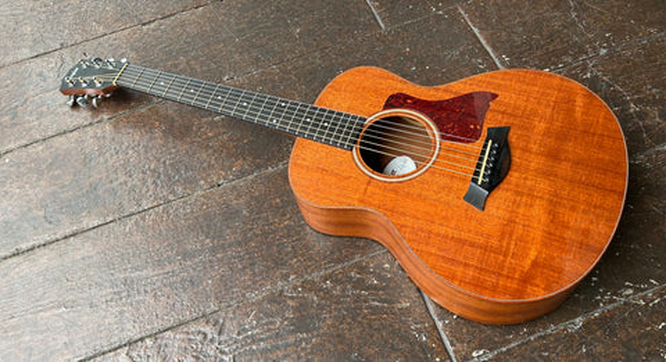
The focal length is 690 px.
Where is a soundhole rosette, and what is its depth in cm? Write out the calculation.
Pixel: (396, 143)
Opposite edges: (354, 154), (437, 132)
Span in the image = sqrt((437 - 354)^2 + (154 - 132)^2) = 86 px
Physical span: about 13.3 cm
Depth = focal length * physical span / span in the image = 690 * 13.3 / 86 = 106.7 cm
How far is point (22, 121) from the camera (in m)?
1.274
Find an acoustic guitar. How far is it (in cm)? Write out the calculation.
Pixel: (439, 175)
Opposite edges: (72, 71), (618, 221)
Span in the image = sqrt((618 - 72)^2 + (221 - 71)^2) = 566 px
Physical span: about 81.2 cm
Depth = focal length * physical span / span in the image = 690 * 81.2 / 566 = 99.0 cm
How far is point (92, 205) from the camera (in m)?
1.177
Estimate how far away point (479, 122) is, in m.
1.020
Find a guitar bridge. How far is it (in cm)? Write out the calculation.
Pixel: (490, 167)
Opposite edges: (475, 207), (507, 126)
Span in the image = sqrt((507 - 475)^2 + (207 - 126)^2) = 87 px
Physical span: about 12.2 cm
Depth = focal length * physical span / span in the image = 690 * 12.2 / 87 = 96.8 cm
